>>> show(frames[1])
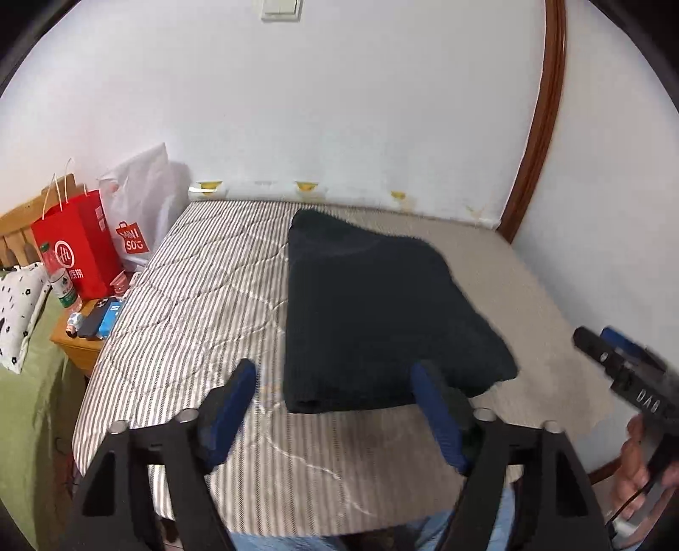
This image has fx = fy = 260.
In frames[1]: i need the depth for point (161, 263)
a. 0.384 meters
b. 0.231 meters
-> a.
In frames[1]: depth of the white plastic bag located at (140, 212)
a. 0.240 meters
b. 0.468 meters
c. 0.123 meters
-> b.
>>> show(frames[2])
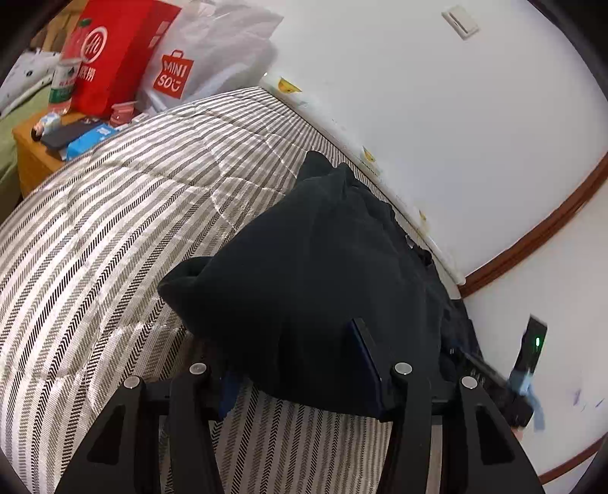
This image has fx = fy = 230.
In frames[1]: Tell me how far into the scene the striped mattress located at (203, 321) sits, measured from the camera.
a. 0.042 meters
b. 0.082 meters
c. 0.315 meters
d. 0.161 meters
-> c.
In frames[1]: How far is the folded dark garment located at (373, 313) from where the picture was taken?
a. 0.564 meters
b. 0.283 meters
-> b.
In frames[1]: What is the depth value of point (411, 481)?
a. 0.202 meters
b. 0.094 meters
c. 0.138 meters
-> a.
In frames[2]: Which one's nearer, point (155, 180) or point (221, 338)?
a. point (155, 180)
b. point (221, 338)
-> b.
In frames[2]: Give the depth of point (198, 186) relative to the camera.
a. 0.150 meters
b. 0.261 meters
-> a.
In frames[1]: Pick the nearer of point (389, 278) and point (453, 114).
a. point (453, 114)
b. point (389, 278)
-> b.
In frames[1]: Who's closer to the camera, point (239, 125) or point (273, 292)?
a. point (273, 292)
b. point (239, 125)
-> a.
